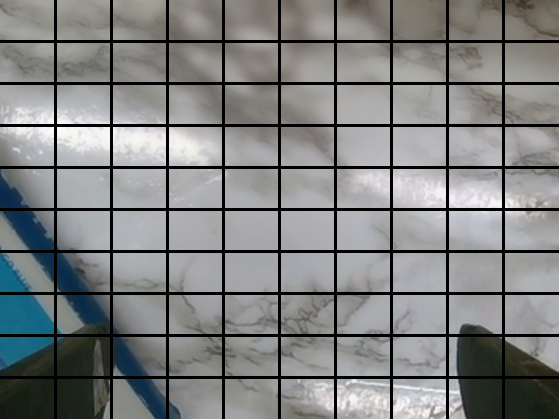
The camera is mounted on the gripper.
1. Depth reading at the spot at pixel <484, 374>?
Somewhere near 12.4 cm.
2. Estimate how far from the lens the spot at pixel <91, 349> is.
The camera is 13.8 cm from the spot at pixel <91, 349>.
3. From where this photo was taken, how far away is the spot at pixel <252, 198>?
I'd say 30.6 cm.
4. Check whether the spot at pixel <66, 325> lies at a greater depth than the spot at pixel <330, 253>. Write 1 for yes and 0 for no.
0
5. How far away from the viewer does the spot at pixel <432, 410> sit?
That's 32.1 cm.
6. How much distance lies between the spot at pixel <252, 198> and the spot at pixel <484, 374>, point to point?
About 19.5 cm.
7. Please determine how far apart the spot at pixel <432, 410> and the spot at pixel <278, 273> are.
11.3 cm or so.
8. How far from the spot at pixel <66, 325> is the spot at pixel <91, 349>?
That's roughly 13.9 cm.
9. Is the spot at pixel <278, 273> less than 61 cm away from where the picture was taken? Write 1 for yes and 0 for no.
1
